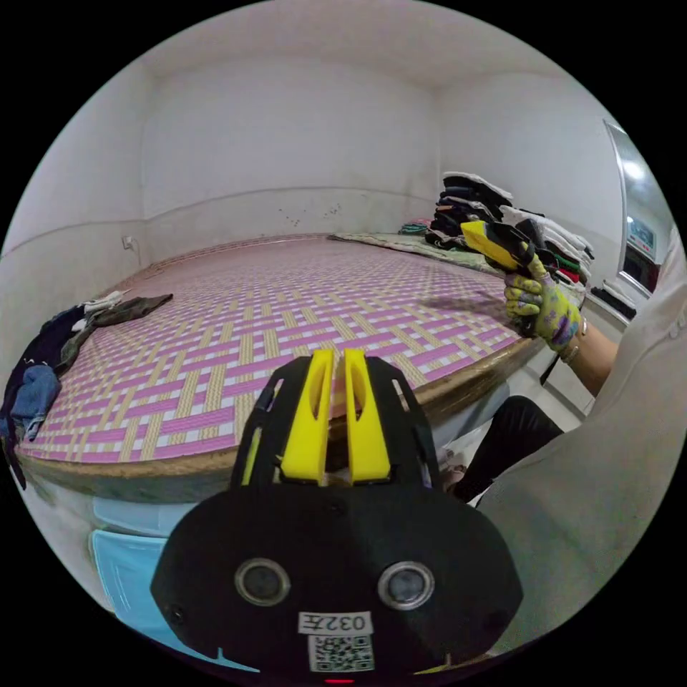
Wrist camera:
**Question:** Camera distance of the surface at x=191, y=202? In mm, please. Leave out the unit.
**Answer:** 1277

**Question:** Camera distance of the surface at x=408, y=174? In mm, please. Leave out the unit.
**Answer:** 1781

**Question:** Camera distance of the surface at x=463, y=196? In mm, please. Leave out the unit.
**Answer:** 843

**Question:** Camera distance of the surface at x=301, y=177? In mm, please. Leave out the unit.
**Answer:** 1523

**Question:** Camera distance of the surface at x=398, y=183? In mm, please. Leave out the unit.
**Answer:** 1830

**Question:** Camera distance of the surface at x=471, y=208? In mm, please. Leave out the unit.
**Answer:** 843

